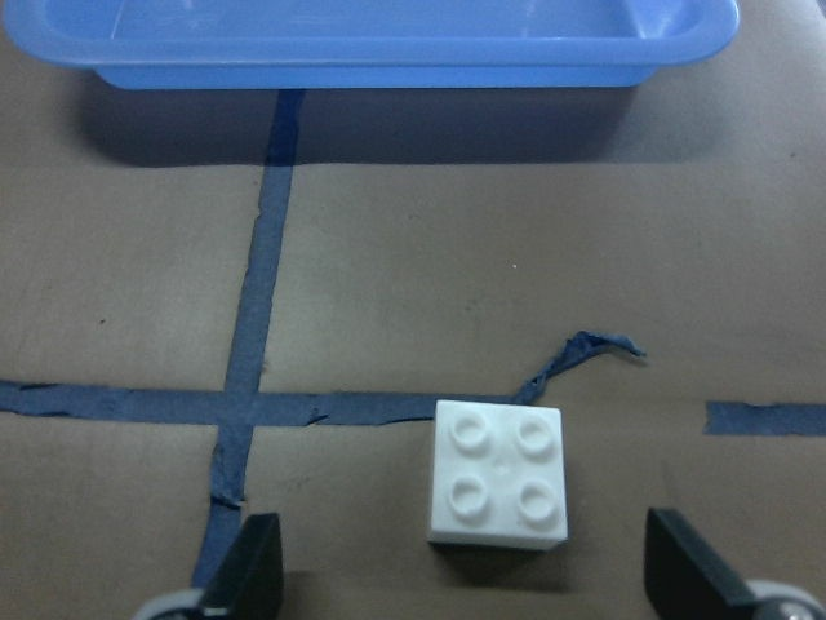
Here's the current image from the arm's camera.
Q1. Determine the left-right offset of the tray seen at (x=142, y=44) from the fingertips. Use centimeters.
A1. 10.3 cm to the left

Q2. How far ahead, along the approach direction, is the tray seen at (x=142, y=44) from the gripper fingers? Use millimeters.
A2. 50 mm

